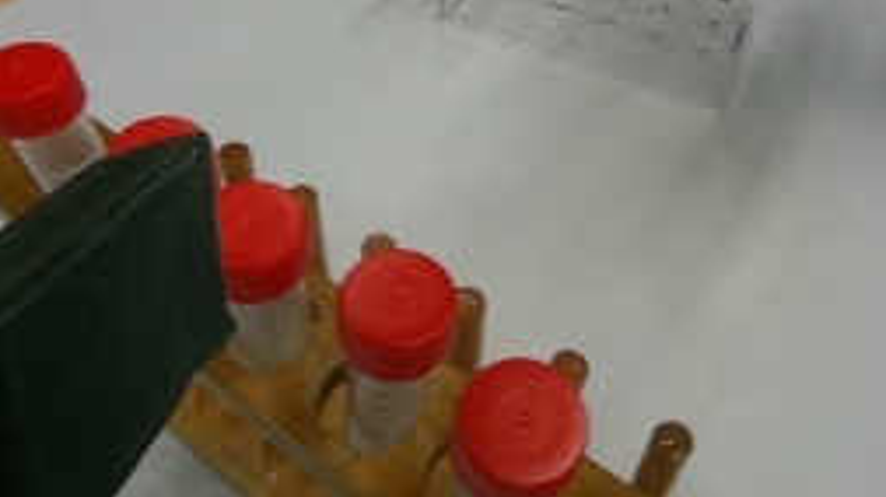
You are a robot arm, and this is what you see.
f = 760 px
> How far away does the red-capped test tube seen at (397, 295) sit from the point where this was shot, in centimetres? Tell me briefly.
The red-capped test tube seen at (397, 295) appears at a camera distance of 12.9 centimetres.
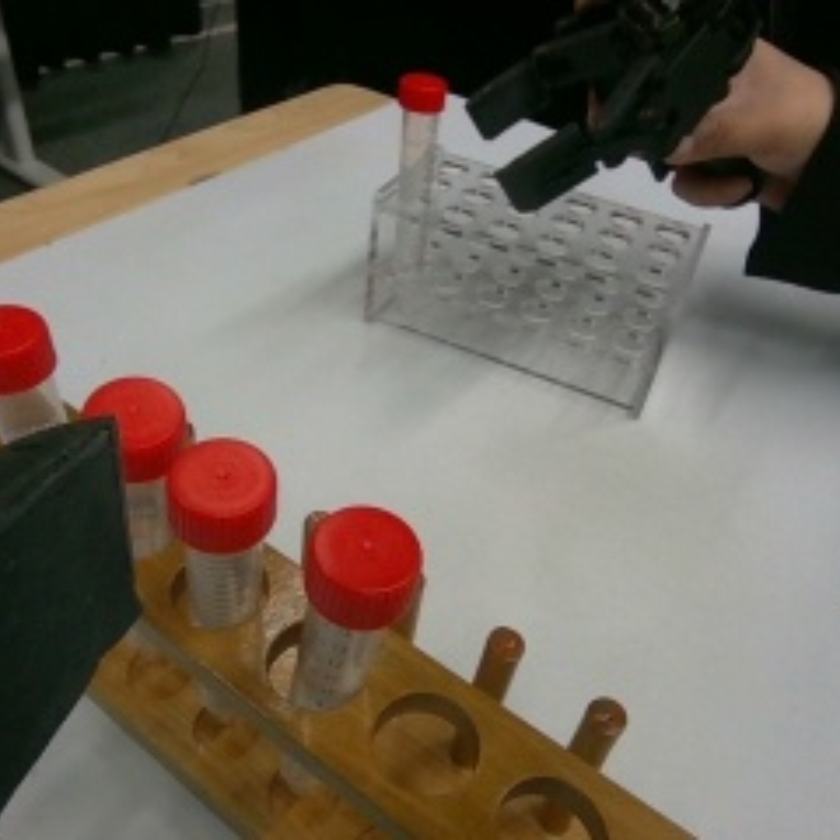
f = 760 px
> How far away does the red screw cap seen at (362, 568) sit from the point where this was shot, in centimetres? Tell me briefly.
The red screw cap seen at (362, 568) appears at a camera distance of 13.3 centimetres.
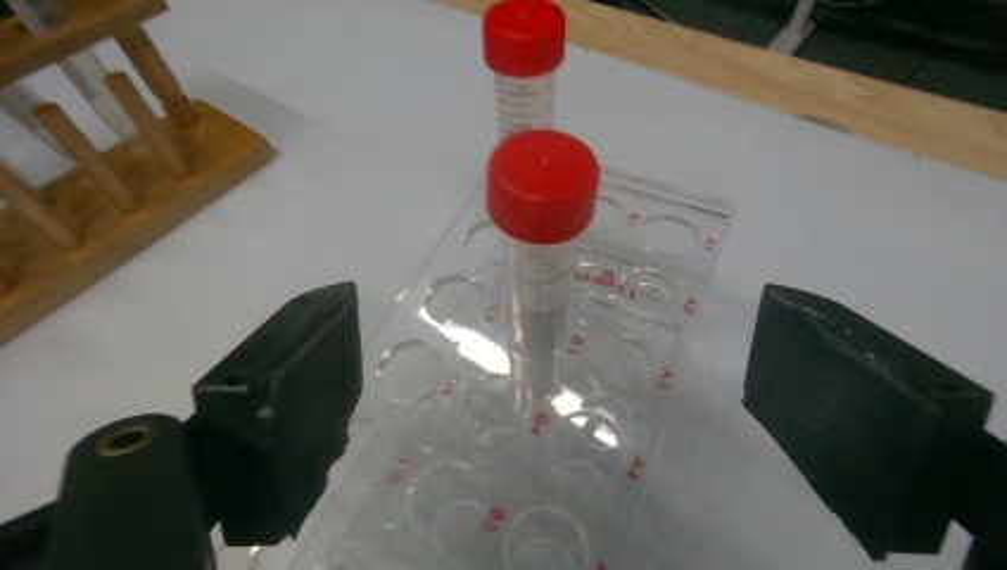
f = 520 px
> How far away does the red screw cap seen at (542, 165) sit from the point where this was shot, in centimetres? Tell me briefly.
The red screw cap seen at (542, 165) appears at a camera distance of 9.2 centimetres.
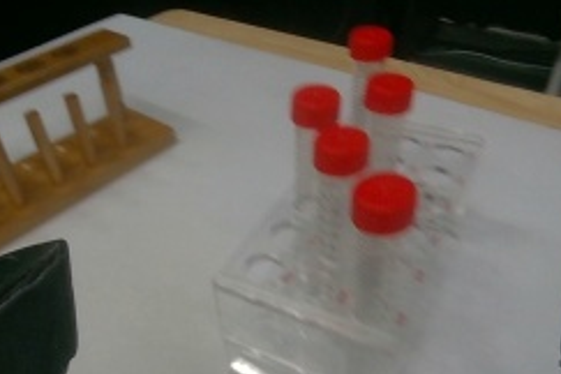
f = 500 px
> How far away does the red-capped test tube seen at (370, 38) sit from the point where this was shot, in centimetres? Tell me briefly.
The red-capped test tube seen at (370, 38) appears at a camera distance of 24.9 centimetres.
